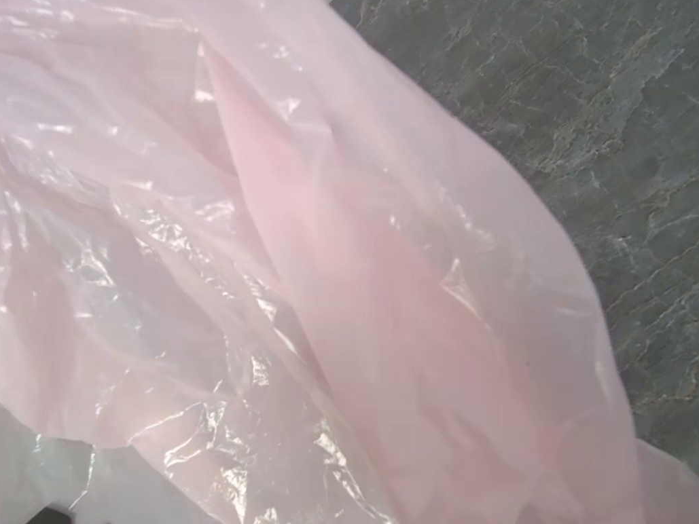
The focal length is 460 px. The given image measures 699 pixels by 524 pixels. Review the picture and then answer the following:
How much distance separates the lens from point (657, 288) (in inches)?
9.65

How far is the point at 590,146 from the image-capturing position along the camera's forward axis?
11.52 inches

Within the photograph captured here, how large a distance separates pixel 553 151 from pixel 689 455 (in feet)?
0.585

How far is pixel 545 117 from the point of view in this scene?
1.036 ft

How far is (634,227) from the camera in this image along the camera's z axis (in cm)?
26.2

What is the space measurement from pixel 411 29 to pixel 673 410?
33.7 centimetres

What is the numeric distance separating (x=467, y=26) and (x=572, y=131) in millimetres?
134

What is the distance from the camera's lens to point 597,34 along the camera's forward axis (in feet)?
1.040

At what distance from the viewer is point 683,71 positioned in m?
0.279

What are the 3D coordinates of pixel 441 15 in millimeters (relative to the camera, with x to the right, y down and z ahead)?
(76, -190, 401)

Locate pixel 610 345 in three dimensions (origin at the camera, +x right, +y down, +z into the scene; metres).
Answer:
(0.139, 0.042, 0.245)

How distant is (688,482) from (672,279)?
0.309ft

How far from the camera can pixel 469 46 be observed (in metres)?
0.373

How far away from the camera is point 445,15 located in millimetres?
399

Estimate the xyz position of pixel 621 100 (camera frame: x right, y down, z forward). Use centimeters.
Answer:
(16.6, -9.1, 29.3)

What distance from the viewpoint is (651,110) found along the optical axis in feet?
0.920
